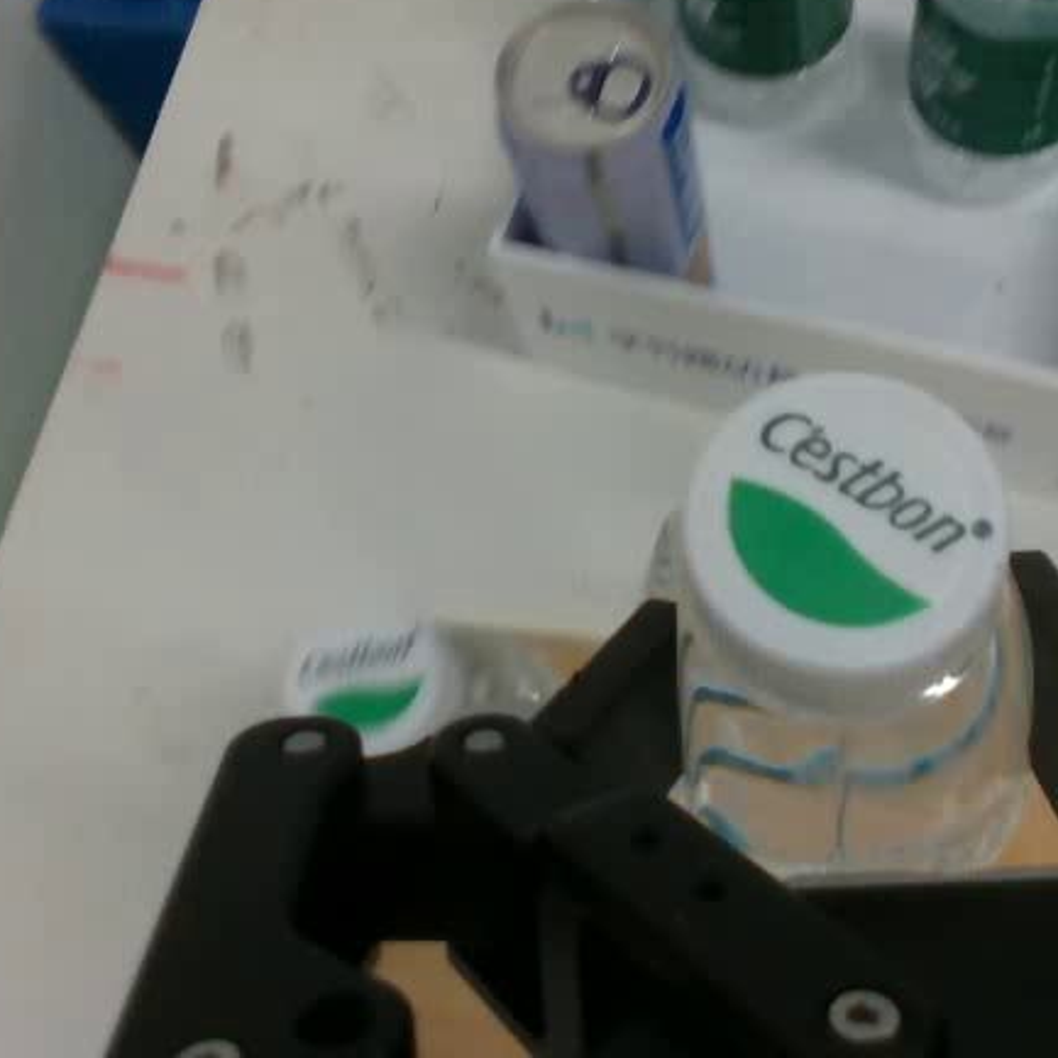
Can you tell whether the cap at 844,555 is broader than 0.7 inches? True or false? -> True
